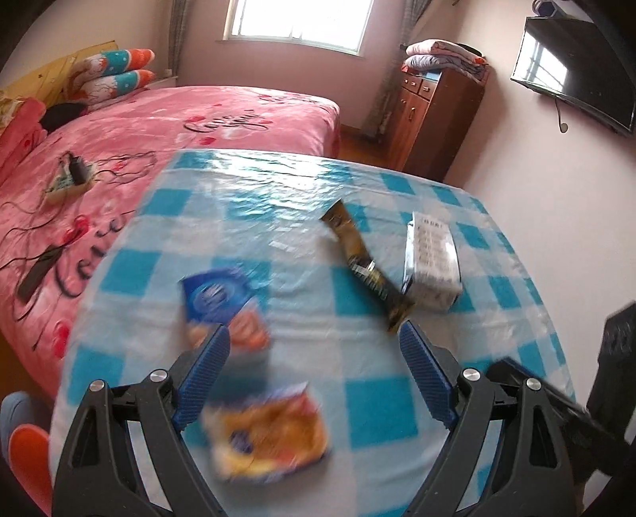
### Estimate the real-world distance between the dark gold wrapper at (366, 266) and the pink bed at (159, 135). Use mm.
775 mm

### What's the z-distance of the dark gold wrapper at (366, 266) from the camera? Use mm.
231 mm

### Please tell me the depth of the yellow snack packet at (270, 434) as seen from the camera. Use mm.
121 mm

### how far away is the pink bed at (159, 135) from the camera in this shot
Use mm.
594 mm

### What's the range from the camera to the wooden cabinet at (429, 115)? Use mm.
1133 mm

